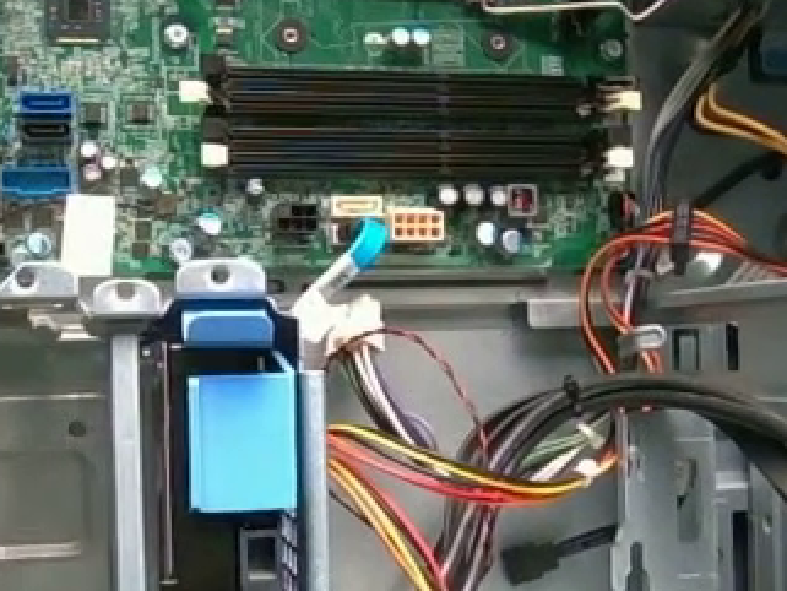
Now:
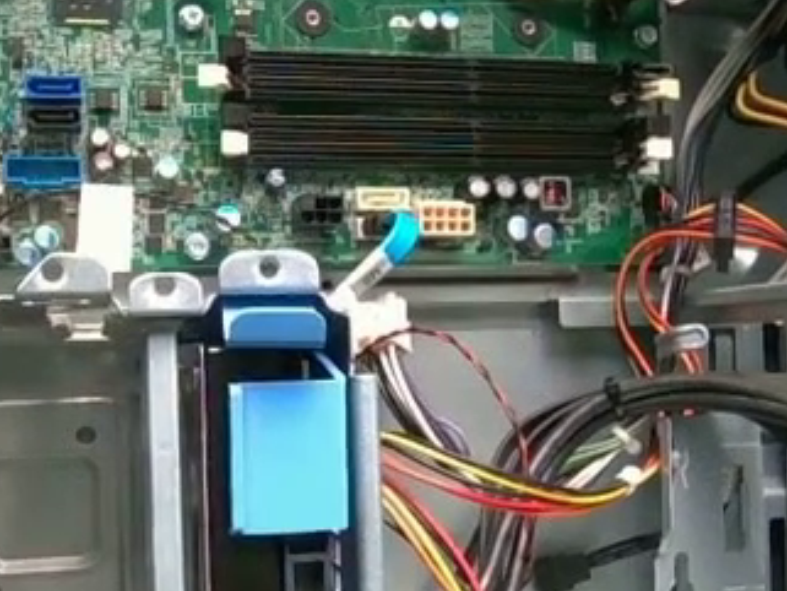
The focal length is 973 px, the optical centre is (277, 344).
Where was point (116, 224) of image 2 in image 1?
[98, 232]
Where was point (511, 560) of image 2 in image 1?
[473, 548]
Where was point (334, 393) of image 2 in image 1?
[284, 386]
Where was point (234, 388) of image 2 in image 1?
[192, 382]
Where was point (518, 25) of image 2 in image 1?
[488, 40]
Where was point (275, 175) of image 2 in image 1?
[254, 184]
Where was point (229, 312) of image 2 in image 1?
[187, 315]
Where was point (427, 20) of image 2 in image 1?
[400, 37]
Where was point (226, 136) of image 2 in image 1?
[206, 148]
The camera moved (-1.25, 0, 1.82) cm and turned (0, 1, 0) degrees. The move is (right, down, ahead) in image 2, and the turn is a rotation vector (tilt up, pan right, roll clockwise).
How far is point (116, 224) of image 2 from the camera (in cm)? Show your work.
Same point in image 1: (98, 232)
Lens distortion: small
Corrected for the turn = (98, 232) rotated by (0, -1, 0) degrees = (80, 232)
Disparity in x = 80 - 116 = -36 px
Pixels from centre = 80 - 277 = -197 px
Depth = (focal length * move right - pixels from centre * move ahead) / disparity = (973 * (-1.25) - (-197) * 1.82) / (-36) = (-1216.25 - (-358.54)) / (-36) = -857.71 / (-36) = 23.8 cm
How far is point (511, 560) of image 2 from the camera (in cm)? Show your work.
Same point in image 1: (473, 548)
Lens distortion: small
Corrected for the turn = (473, 548) rotated by (0, -1, 0) degrees = (455, 547)
Disparity in x = 455 - 511 = -56 px
Pixels from centre = 455 - 277 = 178 px
Depth = (focal length * move right - pixels from centre * move ahead) / disparity = (973 * (-1.25) - 178 * 1.82) / (-56) = (-1216.25 - 323.96) / (-56) = -1540.21 / (-56) = 27.5 cm
